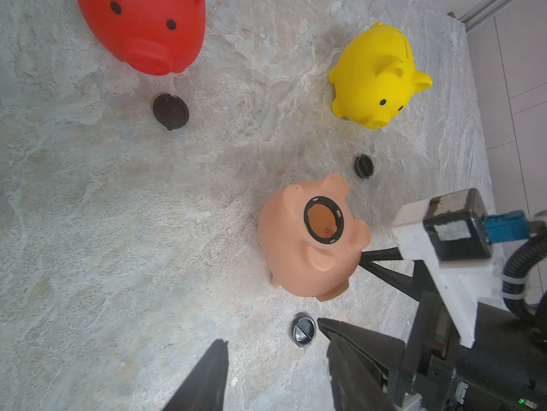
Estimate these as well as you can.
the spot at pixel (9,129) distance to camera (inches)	7.9
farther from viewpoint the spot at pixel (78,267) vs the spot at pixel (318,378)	spot at pixel (318,378)
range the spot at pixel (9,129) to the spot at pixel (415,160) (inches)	21.4
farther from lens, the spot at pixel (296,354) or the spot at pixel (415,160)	spot at pixel (415,160)
